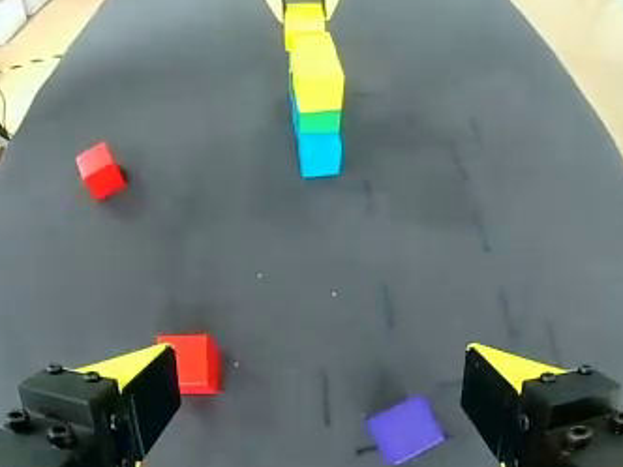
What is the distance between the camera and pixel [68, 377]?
0.073 m

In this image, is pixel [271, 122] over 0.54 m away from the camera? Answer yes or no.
No

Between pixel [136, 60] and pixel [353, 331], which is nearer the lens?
Pixel [353, 331]

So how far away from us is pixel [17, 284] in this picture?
0.259 m

